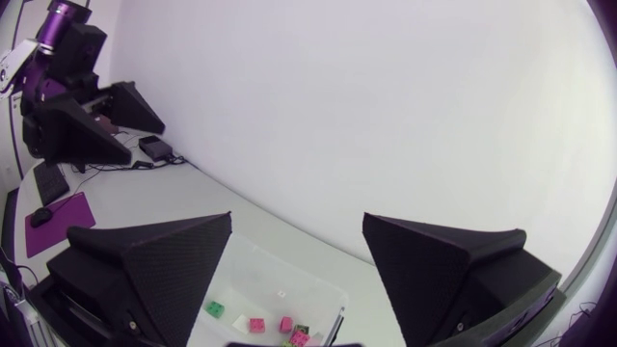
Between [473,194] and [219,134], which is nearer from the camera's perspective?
[473,194]

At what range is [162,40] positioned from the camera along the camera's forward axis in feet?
3.005

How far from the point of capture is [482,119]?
405 mm

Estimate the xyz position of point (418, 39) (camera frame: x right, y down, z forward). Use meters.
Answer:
(0.303, -0.314, 0.433)

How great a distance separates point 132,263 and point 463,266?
8.3 cm

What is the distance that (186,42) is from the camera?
32.57 inches

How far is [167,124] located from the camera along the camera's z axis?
105.0cm

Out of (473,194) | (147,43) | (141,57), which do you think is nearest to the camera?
(473,194)

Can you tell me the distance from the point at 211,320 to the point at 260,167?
1.897ft

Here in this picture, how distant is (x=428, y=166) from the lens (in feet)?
1.675

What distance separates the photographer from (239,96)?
75.2 centimetres

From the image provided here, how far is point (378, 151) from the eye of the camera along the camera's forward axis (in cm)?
57.1

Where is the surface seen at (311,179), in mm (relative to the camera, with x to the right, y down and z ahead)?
(38, 55, 696)

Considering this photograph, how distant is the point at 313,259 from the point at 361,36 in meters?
0.665

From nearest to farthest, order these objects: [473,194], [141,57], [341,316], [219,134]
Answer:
1. [341,316]
2. [473,194]
3. [219,134]
4. [141,57]

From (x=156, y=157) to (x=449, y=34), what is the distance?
1.258 metres

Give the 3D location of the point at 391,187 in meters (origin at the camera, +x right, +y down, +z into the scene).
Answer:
(0.258, 0.070, 0.575)

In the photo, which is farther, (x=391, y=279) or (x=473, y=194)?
(x=473, y=194)

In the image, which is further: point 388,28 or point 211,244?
point 388,28

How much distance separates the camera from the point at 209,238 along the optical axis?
0.262 ft

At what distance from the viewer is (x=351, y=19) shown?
0.501 meters

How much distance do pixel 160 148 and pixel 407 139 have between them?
3.551ft

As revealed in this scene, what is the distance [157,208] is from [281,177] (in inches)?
18.70
